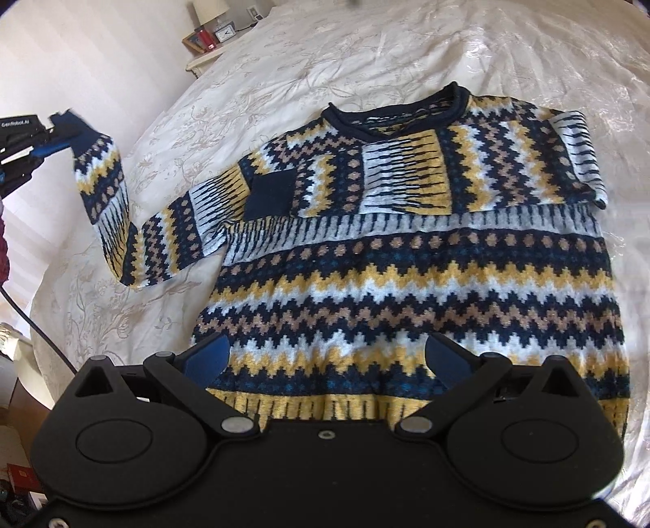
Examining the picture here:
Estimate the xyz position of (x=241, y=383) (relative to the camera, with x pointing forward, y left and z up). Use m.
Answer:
(0.233, 0.073, -0.096)

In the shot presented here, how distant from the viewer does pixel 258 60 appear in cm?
63.6

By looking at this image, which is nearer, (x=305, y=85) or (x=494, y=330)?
(x=494, y=330)

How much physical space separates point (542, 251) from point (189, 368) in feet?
0.82

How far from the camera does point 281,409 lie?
0.706 feet

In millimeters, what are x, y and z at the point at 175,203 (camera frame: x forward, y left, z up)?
(404, 229, 96)

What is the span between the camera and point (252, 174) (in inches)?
14.91

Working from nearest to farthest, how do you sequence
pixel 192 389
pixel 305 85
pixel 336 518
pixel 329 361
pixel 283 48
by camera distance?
pixel 336 518, pixel 192 389, pixel 329 361, pixel 305 85, pixel 283 48

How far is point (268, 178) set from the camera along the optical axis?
0.35 metres

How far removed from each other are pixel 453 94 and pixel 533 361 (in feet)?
1.03

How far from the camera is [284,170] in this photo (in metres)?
0.36

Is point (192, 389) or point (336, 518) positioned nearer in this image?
point (336, 518)

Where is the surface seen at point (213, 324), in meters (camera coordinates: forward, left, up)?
(0.273, 0.111, -0.054)

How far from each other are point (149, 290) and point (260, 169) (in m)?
0.22

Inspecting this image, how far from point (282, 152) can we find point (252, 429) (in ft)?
1.23

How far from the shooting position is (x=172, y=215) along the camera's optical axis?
396mm

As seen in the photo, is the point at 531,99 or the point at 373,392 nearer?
the point at 373,392

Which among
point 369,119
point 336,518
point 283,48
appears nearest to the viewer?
point 336,518

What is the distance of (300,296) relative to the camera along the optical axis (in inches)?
10.16

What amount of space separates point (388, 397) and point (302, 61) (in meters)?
0.64

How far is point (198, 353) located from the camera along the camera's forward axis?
0.335 feet

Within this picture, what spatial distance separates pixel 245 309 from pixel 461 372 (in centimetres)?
21.7

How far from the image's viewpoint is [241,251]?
12.77 inches
